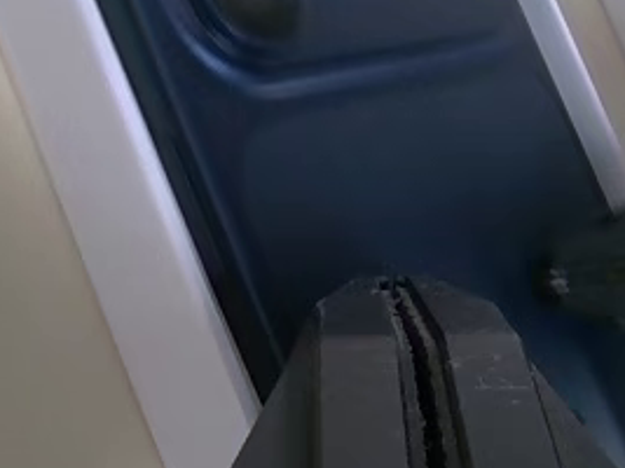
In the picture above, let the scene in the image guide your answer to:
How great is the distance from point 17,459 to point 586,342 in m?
0.082

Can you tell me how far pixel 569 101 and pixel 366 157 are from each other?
0.166ft

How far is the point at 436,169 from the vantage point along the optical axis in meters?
0.132

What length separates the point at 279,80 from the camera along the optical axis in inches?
4.60

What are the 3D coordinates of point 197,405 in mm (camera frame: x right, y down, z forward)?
(-12, 19, 100)

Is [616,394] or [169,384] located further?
[616,394]

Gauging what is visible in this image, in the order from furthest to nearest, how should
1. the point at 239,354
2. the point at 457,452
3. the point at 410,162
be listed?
1. the point at 410,162
2. the point at 239,354
3. the point at 457,452

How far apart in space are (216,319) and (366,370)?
25 mm

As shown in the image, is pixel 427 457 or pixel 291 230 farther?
pixel 291 230

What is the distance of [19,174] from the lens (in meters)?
0.108

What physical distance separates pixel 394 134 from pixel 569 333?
0.039 metres

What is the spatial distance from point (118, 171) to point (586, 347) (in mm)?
75

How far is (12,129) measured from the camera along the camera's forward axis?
109mm

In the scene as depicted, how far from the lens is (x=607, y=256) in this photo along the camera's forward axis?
0.130 meters

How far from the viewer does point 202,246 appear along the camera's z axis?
10.5cm

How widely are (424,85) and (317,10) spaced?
21mm

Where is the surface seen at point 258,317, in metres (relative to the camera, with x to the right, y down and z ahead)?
(-0.006, 0.009, 0.103)

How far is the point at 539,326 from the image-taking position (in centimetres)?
13.2

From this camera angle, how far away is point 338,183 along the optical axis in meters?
0.118

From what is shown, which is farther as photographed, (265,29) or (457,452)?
(265,29)

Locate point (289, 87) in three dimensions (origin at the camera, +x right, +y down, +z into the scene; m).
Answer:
(-0.003, -0.019, 0.118)

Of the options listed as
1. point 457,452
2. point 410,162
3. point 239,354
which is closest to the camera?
point 457,452

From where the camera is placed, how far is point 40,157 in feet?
0.360
